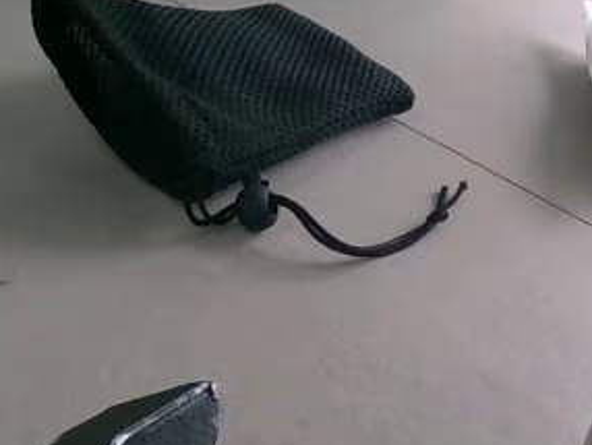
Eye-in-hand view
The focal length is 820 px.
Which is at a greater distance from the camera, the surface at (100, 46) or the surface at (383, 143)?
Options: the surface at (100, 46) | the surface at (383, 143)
the surface at (383, 143)
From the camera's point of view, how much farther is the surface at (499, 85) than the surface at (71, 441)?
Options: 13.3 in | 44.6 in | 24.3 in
13.3 in
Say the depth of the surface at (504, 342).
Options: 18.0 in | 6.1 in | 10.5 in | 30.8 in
10.5 in
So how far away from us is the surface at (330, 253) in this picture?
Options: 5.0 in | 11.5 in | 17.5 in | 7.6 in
11.5 in
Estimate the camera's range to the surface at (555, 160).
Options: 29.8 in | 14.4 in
14.4 in
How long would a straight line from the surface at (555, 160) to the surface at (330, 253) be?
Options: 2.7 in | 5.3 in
5.3 in
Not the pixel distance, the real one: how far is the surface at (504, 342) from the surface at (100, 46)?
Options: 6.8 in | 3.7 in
6.8 in
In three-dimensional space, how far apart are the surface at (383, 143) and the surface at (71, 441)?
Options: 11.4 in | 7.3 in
11.4 in
